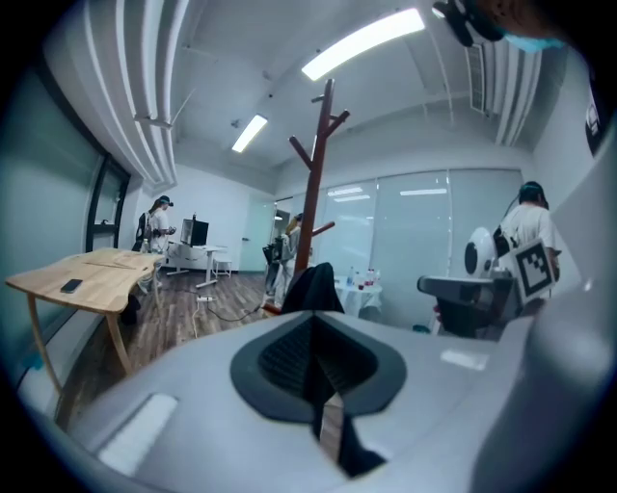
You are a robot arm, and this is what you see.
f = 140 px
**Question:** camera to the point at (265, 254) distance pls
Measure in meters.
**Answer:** roughly 3.11 meters

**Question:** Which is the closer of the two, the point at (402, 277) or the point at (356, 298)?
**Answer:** the point at (356, 298)

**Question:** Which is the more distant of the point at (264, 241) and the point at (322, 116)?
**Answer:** the point at (264, 241)

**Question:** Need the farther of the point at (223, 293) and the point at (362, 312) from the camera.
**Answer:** the point at (223, 293)

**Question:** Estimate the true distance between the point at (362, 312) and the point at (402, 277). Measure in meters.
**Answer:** roughly 0.81 meters

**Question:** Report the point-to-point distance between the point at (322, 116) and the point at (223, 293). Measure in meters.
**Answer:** roughly 3.10 meters

